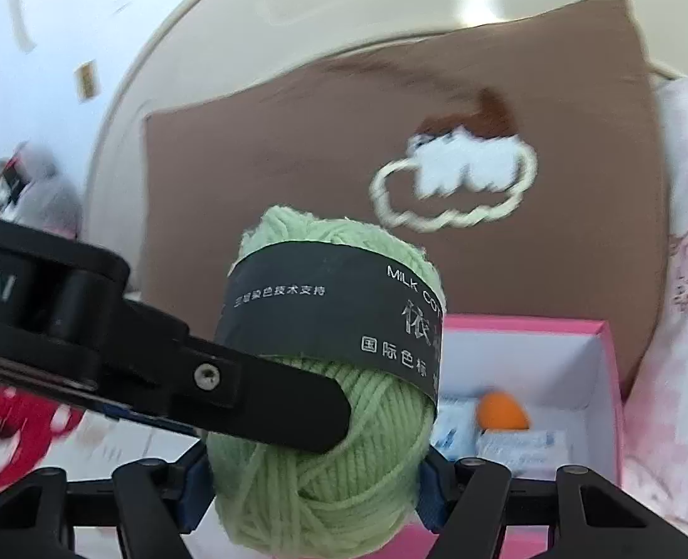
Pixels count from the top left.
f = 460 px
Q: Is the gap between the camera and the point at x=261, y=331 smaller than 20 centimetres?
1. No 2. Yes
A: 2
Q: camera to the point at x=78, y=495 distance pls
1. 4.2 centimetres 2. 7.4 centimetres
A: 2
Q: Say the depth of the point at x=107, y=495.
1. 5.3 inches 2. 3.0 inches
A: 2
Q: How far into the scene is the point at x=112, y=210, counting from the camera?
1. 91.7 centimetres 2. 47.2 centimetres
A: 1
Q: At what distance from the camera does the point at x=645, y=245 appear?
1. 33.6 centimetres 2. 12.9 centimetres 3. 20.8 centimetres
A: 1
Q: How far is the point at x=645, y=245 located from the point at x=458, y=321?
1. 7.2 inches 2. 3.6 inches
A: 1
